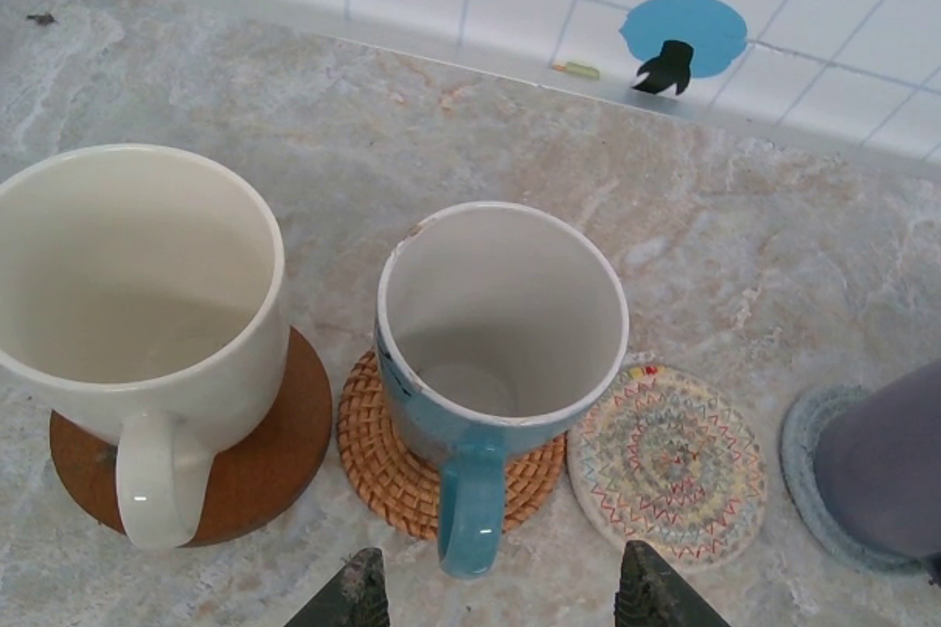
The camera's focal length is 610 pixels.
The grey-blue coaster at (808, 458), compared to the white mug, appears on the right side in the image.
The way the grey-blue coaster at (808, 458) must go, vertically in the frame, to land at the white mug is up.
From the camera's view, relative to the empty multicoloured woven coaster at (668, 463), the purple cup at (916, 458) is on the right.
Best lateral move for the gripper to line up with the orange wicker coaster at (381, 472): left.
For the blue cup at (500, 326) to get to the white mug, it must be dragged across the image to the left.
